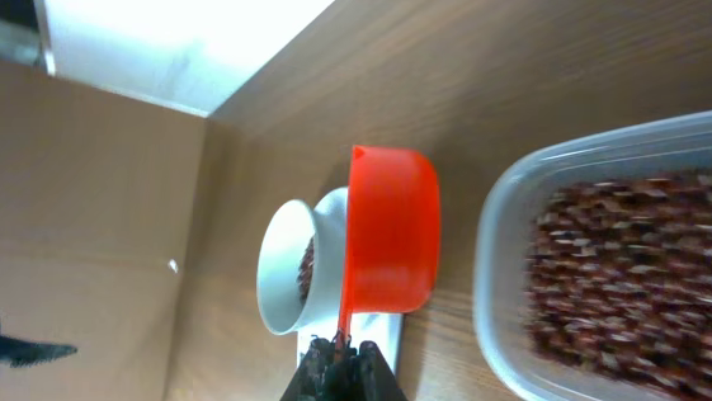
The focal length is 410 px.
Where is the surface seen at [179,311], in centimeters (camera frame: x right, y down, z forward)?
(-44.6, 28.1, 102.9)

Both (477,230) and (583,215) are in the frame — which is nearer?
(583,215)

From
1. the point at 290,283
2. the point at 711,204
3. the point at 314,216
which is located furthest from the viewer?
the point at 290,283

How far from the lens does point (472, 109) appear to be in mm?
336

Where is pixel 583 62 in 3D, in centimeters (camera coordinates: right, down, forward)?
(14.5, -8.8, 26.4)

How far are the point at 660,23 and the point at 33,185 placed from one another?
1.136m

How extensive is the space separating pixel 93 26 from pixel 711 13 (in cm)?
87.1

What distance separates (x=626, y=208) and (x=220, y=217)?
0.806 m

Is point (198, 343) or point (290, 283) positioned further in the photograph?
point (198, 343)

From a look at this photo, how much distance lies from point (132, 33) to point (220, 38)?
169 mm

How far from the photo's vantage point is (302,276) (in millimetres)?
420

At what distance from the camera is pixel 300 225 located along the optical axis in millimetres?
414

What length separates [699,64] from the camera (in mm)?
212

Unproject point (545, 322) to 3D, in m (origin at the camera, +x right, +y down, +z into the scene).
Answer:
(0.091, 0.059, 0.197)

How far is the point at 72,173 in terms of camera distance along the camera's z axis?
3.160ft

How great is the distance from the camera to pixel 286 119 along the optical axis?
2.185 ft

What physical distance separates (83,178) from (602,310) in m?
1.104

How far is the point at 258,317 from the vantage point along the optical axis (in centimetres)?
61.2

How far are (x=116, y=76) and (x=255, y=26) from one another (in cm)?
47.4

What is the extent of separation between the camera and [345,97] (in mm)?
517

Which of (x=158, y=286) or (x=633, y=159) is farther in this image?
(x=158, y=286)

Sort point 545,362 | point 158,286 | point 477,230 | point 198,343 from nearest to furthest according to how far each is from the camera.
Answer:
point 545,362, point 477,230, point 198,343, point 158,286

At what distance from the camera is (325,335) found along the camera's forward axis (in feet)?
1.322
